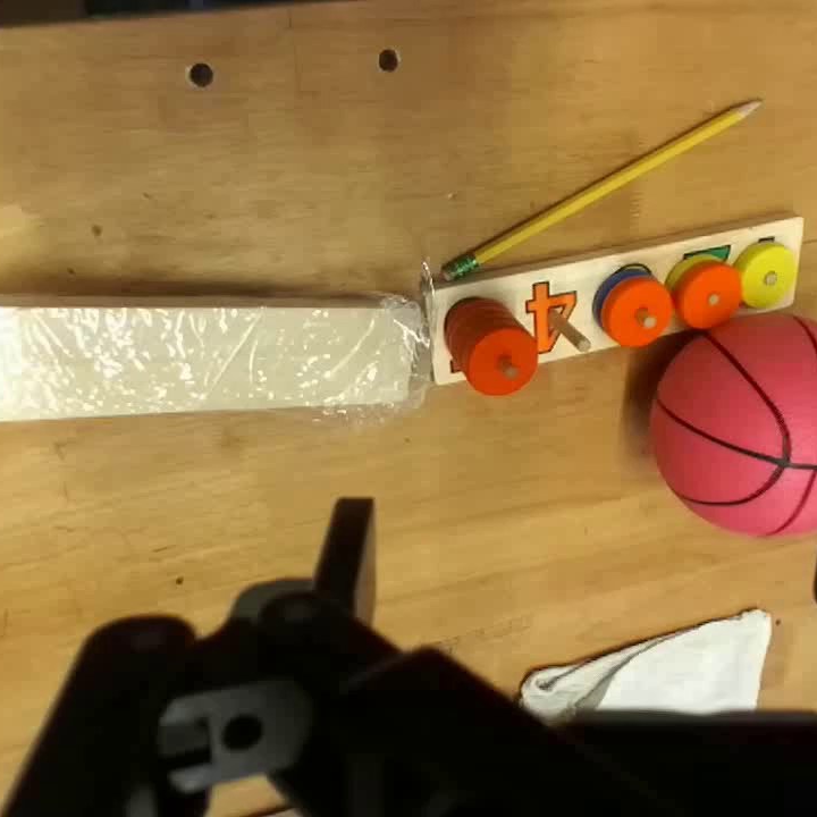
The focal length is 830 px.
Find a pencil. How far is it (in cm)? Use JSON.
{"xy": [611, 187], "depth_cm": 41.5}
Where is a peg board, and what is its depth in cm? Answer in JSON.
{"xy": [588, 269], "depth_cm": 42.6}
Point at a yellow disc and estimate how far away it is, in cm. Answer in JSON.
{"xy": [767, 272], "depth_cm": 45.0}
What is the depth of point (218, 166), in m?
0.365
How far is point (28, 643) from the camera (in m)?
0.452
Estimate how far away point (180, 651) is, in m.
0.105
